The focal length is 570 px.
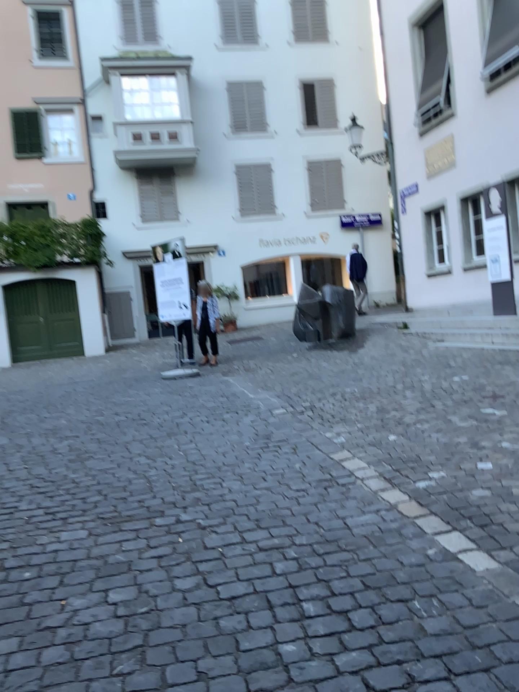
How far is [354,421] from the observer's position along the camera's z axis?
16.1 ft

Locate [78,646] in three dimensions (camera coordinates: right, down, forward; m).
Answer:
(-0.67, 1.14, 2.13)

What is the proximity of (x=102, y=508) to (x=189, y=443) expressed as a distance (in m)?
1.37

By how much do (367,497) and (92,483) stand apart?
1.89m

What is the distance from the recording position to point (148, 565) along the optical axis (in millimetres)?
2697

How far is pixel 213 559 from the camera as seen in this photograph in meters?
2.70

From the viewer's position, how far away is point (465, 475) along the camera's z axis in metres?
3.43

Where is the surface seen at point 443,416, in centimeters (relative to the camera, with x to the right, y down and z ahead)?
(150, 63, 466)

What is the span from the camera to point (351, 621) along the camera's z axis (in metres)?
2.14

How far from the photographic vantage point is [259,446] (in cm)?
455

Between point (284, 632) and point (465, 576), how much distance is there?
0.81 metres

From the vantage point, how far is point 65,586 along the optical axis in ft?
8.40

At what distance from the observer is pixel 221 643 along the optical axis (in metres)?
2.08

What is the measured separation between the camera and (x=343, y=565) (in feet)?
8.38

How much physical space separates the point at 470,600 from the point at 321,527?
0.90 metres

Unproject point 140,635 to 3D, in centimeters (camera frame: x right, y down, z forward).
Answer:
(-44, 112, 216)

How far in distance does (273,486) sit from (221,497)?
0.34 metres
